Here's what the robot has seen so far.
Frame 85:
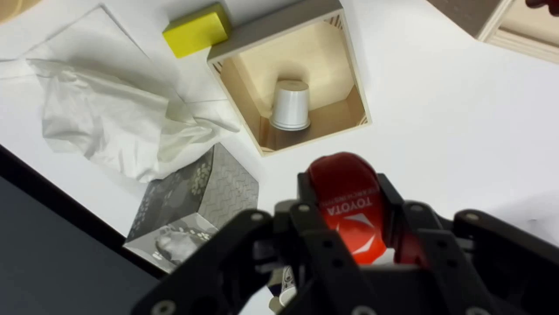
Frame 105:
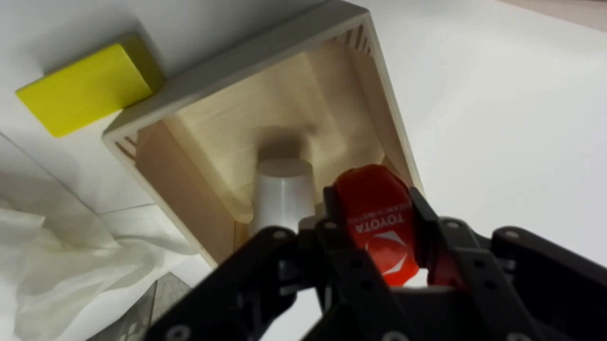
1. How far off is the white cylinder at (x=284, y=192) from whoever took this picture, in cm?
about 20.5 centimetres
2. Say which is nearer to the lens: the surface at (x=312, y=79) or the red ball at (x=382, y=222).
the red ball at (x=382, y=222)
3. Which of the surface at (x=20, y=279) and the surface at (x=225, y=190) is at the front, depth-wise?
the surface at (x=20, y=279)
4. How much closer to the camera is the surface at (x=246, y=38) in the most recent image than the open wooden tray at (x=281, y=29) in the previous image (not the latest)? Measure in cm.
8.7 centimetres
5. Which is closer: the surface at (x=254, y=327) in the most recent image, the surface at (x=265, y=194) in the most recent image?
the surface at (x=254, y=327) in the most recent image
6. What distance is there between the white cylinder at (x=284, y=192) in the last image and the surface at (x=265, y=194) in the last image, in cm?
about 1.3 centimetres
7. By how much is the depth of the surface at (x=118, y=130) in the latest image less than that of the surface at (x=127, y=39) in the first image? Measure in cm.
18.5 centimetres
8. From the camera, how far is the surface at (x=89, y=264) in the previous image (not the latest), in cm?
about 139.5 centimetres
